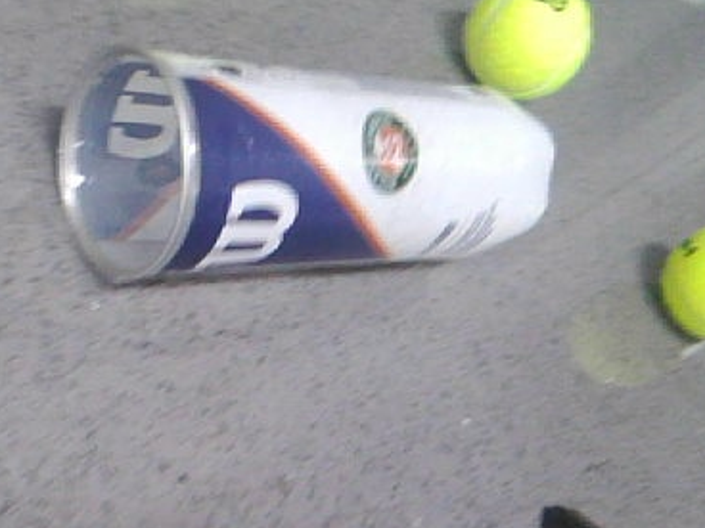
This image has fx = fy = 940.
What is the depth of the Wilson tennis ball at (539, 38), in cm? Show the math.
Physical size ≈ 6.5 cm
Edge pixels: (476, 7), (584, 61)
Size in pixels = √((584 - 476)² + (61 - 7)²) = 121 px
Distance from the camera = focal length × physical size / size in pixels = 940 × 6.5 / 121 = 50.5 cm
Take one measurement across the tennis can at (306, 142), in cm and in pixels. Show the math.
Physical size ≈ 6.7 cm
Edge pixels: (306, 71), (306, 266)
Size in pixels = 266 - 71 = 195 px
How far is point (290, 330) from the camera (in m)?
0.37
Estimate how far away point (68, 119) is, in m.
0.33
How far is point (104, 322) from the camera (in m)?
0.33
